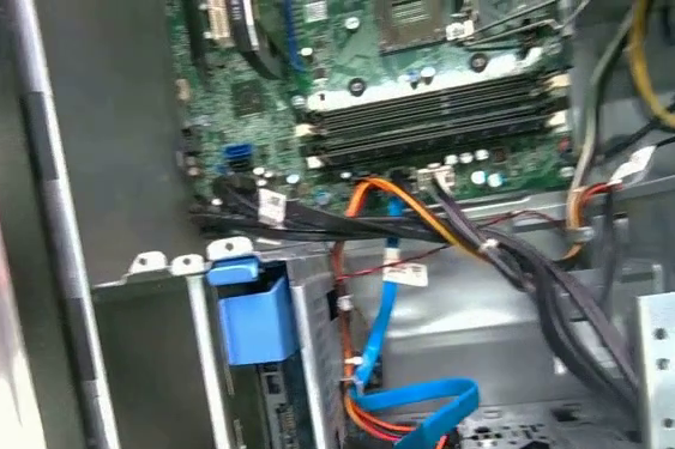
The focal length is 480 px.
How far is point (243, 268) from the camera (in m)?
0.172
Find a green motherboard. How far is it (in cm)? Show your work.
Location: (387, 84)
Opposite edges: (181, 105), (567, 105)
Size in the image = 567 − 181 = 386 px
Actual size ≈ 24.3 cm
Distance = focal length × actual size ÷ size in the image = 480 × 24.3 ÷ 386 = 30.2 cm
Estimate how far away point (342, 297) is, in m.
0.256
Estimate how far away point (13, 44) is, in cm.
16.9
